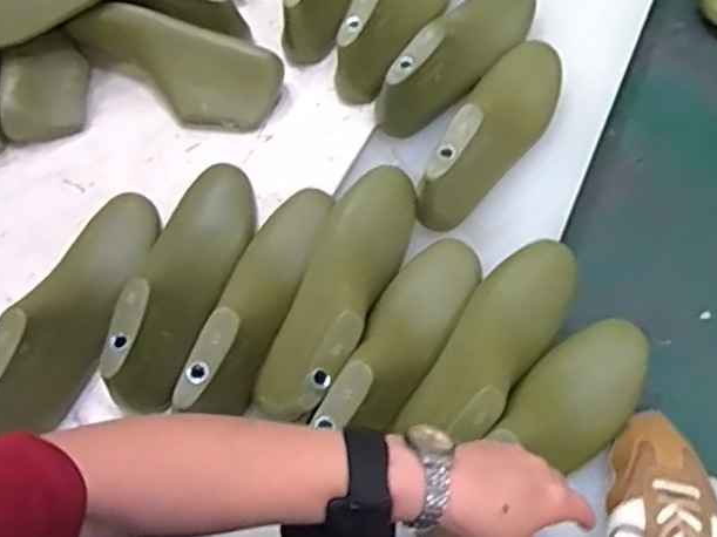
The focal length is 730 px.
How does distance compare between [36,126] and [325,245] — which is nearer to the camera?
[325,245]

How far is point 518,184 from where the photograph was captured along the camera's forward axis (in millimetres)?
735

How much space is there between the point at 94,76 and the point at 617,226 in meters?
0.60

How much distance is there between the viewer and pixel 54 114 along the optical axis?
78.6 centimetres

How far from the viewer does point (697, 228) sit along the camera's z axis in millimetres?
768

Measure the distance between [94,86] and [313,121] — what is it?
0.25 metres

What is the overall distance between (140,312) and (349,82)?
34.5 centimetres

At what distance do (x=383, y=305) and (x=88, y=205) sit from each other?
33.4cm

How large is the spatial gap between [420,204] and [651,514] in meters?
0.32

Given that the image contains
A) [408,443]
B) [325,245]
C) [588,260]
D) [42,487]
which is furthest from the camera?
[588,260]

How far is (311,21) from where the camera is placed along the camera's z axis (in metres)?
0.84

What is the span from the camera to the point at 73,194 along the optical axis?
2.491 ft

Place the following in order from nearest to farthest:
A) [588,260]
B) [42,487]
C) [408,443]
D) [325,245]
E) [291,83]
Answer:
[42,487]
[408,443]
[325,245]
[588,260]
[291,83]

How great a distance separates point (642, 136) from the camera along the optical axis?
821 millimetres

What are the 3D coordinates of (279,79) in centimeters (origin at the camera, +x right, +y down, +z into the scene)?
(-8.4, -20.3, 78.2)

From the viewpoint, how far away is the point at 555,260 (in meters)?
0.64

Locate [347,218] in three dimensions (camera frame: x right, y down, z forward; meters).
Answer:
(-0.009, -0.045, 0.657)

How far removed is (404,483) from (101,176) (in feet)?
1.71

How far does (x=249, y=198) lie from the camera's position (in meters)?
0.73

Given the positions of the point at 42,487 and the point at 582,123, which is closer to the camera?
the point at 42,487

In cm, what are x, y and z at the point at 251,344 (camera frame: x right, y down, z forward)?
(-8.8, 6.2, 60.4)

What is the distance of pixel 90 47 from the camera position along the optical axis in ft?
2.62

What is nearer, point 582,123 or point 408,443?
point 408,443
